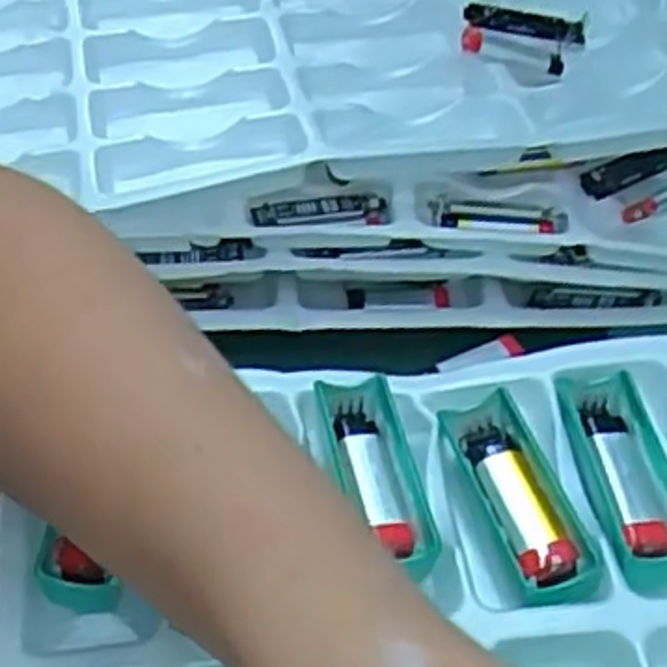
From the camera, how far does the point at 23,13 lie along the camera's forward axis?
63.1cm

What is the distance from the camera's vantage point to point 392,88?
1.971ft

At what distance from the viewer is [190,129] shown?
0.561m

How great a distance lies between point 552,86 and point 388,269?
13.4cm

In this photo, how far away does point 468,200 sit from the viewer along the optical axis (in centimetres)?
56.5

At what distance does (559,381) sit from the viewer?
1.359 ft

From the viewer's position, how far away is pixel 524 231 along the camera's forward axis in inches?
21.53

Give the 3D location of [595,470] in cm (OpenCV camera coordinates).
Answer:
(9.4, 4.9, 38.9)

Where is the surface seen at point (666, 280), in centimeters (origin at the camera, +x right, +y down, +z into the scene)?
(17.1, -2.7, 56.7)

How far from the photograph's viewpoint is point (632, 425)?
1.323 ft

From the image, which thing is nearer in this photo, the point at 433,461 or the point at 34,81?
the point at 433,461

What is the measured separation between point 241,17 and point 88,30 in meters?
0.089

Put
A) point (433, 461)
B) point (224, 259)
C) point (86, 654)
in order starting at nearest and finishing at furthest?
point (86, 654)
point (433, 461)
point (224, 259)

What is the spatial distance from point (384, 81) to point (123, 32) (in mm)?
158

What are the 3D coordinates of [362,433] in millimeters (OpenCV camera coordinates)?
(10, 36, 389)

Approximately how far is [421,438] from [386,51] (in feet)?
0.991

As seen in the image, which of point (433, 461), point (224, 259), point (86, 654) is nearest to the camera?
point (86, 654)

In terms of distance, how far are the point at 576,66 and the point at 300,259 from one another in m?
0.195

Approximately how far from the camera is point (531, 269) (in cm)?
56.1

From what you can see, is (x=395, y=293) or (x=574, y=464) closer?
(x=574, y=464)

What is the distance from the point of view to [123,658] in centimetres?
33.0

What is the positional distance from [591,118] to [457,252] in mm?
103

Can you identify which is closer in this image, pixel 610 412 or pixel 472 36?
pixel 610 412
